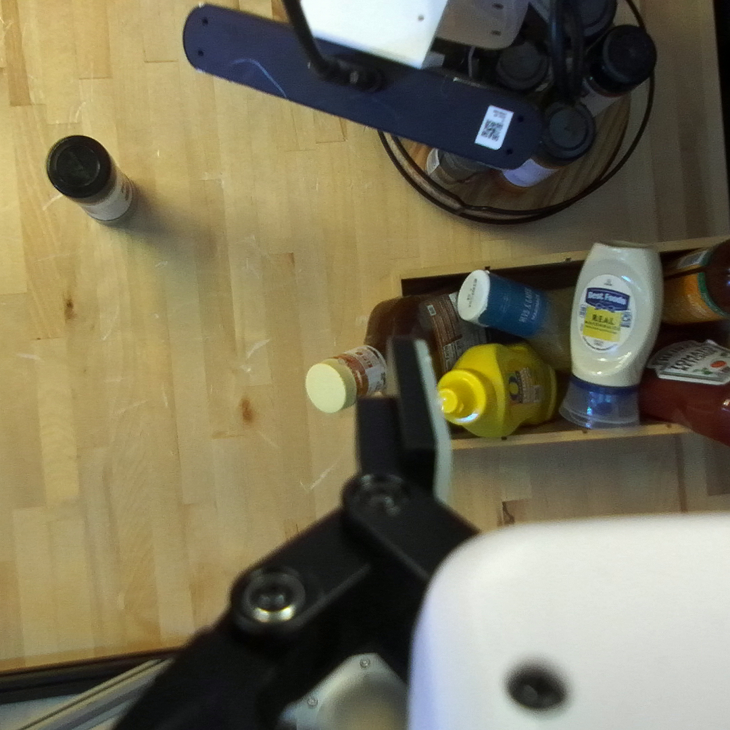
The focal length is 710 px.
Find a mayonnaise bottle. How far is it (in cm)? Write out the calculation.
Location: (618, 284)
Edge pixels: (597, 427), (627, 243)
Span in the image = √((627 − 597)² + (427 − 243)²) = 186 px
Actual span ≈ 13.8 cm
Distance = focal length × actual span ÷ span in the image = 710 × 13.8 ÷ 186 = 52.7 cm
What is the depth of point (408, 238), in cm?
63.4
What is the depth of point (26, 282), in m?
0.599
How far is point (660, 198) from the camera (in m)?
0.658
